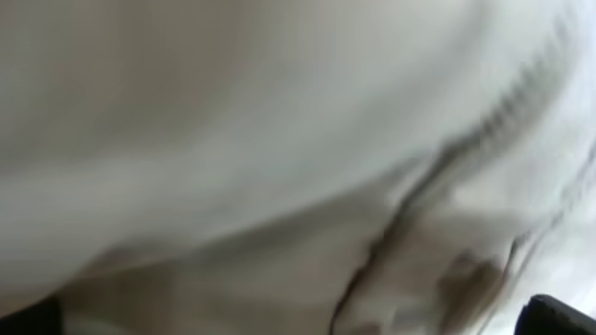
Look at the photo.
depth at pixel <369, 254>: 13 cm
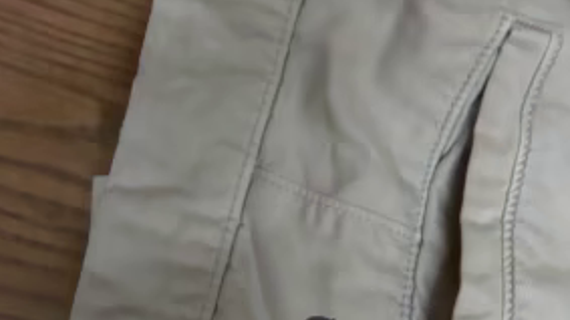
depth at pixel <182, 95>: 18 cm
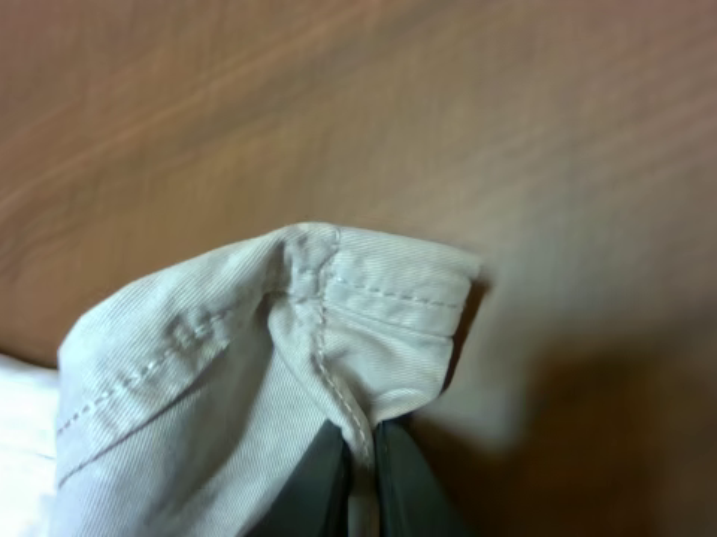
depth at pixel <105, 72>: 15 cm
